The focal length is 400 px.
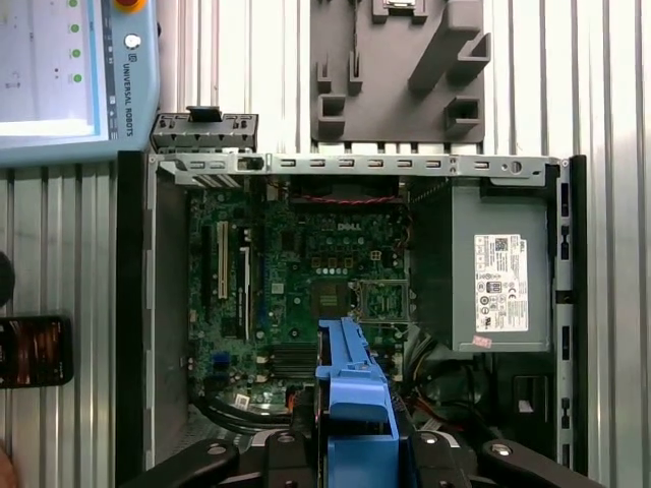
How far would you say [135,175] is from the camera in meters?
0.30

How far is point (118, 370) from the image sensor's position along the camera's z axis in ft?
0.97

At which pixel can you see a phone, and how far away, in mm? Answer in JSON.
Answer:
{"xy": [32, 351], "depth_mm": 452}

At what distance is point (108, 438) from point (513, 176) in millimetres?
510

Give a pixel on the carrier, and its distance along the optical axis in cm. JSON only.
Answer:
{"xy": [354, 392], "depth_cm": 11.9}

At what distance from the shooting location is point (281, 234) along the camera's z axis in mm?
456

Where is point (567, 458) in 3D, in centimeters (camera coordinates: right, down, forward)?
(18.9, 16.4, 31.2)

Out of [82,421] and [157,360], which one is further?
[82,421]

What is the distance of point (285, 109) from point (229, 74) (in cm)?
7.8

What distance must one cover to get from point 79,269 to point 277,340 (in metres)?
0.25

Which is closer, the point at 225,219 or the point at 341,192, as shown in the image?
the point at 341,192

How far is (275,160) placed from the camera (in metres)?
0.30

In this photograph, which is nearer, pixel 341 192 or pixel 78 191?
pixel 341 192

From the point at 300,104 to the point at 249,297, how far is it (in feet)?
0.79

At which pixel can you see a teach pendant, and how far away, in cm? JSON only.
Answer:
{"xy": [60, 82], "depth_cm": 44.1}

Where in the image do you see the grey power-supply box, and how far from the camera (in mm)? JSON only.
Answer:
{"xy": [500, 284], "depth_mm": 320}

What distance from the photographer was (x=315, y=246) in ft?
1.50

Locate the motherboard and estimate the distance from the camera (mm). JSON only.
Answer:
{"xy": [305, 275], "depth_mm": 456}

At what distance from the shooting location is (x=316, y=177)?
31.9cm

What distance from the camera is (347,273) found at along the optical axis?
17.98 inches

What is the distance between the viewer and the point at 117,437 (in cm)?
29.6

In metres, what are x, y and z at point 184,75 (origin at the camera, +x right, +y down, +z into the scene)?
(-0.167, -0.204, 0.472)
